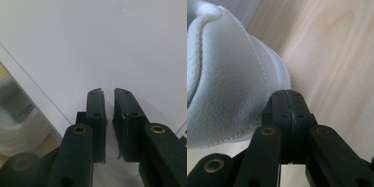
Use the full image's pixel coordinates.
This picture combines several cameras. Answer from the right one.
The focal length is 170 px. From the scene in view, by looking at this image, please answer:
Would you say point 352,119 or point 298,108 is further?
point 352,119

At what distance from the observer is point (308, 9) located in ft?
0.520

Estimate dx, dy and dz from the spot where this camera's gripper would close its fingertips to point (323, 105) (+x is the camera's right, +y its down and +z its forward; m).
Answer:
(0.036, 0.003, 0.040)

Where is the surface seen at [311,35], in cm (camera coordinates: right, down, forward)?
(2.9, -5.3, 15.7)

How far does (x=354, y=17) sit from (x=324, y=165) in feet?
0.464

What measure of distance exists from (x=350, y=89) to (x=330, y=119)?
0.104 ft

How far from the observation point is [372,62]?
148 millimetres

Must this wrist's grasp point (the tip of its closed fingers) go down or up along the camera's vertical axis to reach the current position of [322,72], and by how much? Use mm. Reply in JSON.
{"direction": "up", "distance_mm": 26}

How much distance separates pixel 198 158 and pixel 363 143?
162mm

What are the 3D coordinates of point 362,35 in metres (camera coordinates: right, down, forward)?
(0.071, -0.050, 0.150)

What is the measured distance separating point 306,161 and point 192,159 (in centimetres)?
15.2

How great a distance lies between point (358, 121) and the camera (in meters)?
0.149

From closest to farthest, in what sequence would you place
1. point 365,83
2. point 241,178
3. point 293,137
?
point 241,178, point 293,137, point 365,83

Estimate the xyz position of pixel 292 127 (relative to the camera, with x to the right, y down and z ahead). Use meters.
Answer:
(0.005, 0.014, 0.070)

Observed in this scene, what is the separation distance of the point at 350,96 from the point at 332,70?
0.027m

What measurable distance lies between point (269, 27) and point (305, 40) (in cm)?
3.8

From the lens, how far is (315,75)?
0.511 ft

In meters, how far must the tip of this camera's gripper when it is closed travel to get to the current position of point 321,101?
0.053

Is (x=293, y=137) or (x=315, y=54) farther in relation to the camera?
(x=315, y=54)

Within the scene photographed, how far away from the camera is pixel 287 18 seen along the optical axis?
0.530ft

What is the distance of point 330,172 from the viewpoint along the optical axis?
0.164 ft

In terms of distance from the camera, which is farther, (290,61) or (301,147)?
(290,61)

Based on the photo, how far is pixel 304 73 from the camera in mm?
157

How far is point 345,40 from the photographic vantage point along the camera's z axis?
15.2 centimetres

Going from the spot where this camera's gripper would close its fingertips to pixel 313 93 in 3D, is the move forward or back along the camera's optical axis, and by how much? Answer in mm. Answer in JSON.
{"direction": "forward", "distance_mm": 42}

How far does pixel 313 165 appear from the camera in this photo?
6.7 centimetres

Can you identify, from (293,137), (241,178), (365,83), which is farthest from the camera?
(365,83)
